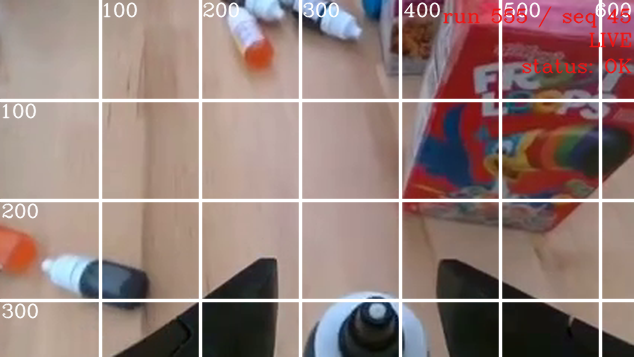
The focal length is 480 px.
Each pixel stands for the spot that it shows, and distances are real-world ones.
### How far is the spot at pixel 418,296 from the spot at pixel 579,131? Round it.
Looks like 10 cm.

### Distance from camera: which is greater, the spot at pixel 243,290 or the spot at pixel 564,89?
My answer is the spot at pixel 564,89.

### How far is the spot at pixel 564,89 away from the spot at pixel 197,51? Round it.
Close to 22 cm.

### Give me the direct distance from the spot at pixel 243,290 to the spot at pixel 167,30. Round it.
~27 cm

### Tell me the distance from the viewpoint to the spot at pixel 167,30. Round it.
It's about 31 cm away.

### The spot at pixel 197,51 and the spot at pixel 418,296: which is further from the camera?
It's the spot at pixel 197,51.

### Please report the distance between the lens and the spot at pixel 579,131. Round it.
About 16 cm from the camera.

